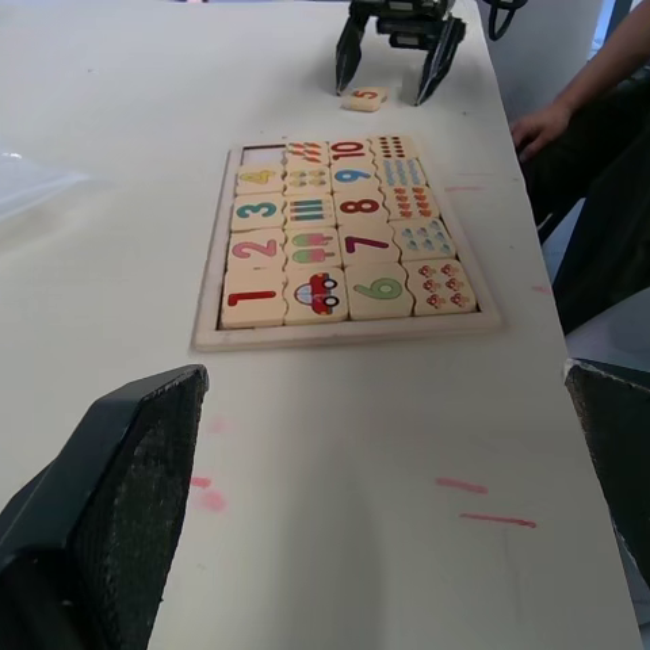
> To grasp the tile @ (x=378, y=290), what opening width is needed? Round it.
3 centimeters.
